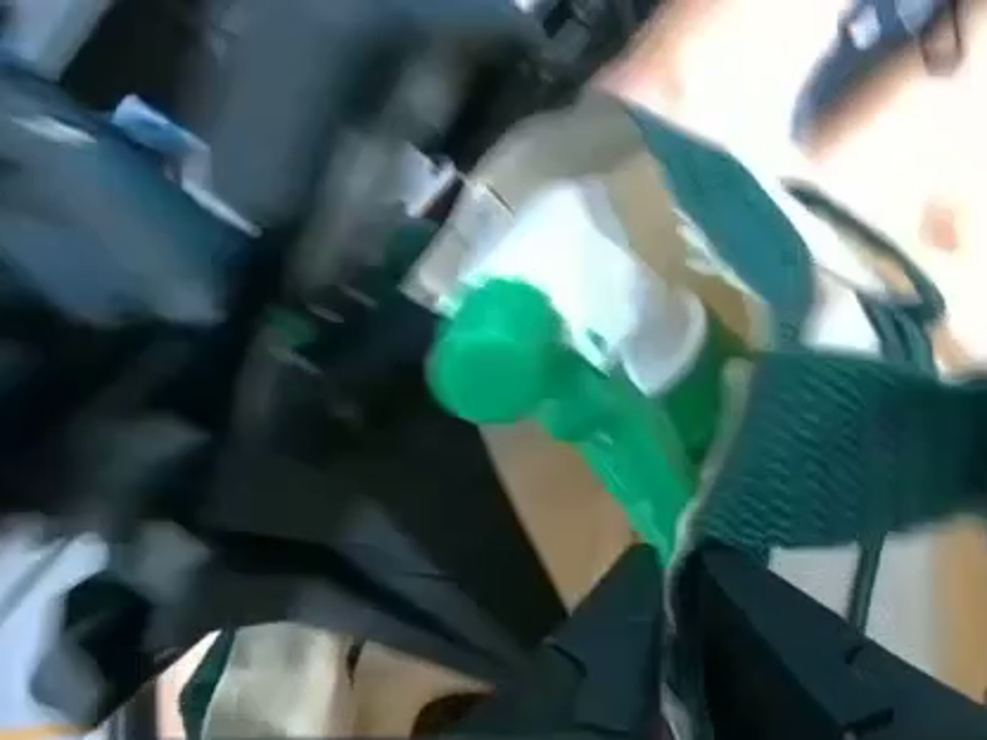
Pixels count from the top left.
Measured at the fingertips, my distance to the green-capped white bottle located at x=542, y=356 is 37 millimetres.
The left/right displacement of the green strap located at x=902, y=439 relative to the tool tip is 33 millimetres to the right.
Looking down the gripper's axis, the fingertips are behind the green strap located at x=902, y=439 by 5 millimetres.
